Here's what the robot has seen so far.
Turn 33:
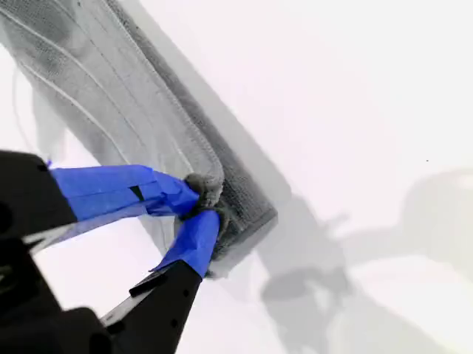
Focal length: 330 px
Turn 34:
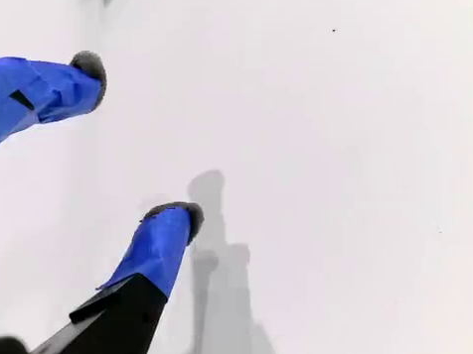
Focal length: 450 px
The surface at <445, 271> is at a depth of 12 cm.
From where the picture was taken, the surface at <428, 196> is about 13 cm away.
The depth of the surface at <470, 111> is 12 cm.
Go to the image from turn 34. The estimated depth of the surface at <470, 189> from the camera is 12 cm.
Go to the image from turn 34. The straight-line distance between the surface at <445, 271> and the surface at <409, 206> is 2 cm.
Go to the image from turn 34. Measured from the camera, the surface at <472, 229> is 12 cm away.
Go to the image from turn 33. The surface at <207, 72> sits 21 cm from the camera.
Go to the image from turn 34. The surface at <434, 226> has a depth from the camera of 12 cm.
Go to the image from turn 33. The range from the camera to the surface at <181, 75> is 21 cm.
